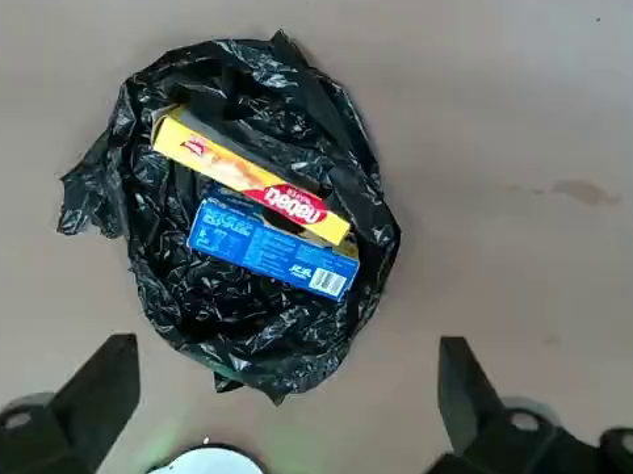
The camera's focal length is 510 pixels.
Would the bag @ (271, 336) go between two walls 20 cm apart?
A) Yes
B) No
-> B
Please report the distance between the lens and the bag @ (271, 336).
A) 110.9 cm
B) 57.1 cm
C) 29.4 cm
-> B
